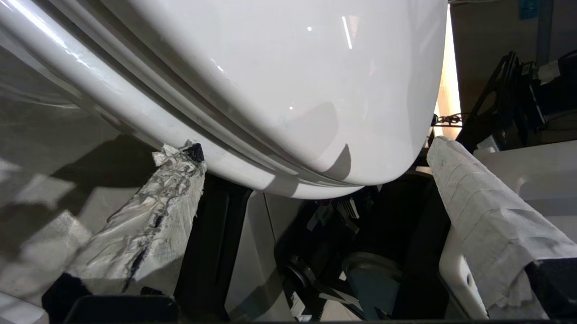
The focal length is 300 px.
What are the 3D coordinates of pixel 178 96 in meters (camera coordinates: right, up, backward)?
(-0.043, 0.026, -0.118)

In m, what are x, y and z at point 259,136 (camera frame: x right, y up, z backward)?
(-0.013, 0.011, -0.134)

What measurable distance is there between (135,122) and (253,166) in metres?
0.063

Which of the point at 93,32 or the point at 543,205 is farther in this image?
the point at 543,205

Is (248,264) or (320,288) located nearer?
(248,264)

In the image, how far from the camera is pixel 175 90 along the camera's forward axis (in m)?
0.115

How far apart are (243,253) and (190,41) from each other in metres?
0.364

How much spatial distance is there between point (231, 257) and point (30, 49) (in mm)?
354

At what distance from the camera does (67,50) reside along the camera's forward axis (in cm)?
10.2

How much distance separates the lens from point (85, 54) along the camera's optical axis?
0.346 feet

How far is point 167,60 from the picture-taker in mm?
105

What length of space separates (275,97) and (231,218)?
29.4 centimetres

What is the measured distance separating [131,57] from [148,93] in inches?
0.77

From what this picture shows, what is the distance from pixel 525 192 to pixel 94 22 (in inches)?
14.72

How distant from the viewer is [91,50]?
0.106 metres

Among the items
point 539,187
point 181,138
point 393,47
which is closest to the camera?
point 181,138

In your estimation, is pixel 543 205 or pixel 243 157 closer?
pixel 243 157

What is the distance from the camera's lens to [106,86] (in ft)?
0.368

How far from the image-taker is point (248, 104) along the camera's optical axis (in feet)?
0.390

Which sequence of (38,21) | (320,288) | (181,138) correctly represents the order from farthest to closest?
(320,288) → (181,138) → (38,21)

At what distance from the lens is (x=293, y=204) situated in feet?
1.583

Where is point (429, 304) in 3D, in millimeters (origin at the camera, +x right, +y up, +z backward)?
(151, -153, -314)

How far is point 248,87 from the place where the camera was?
0.118m
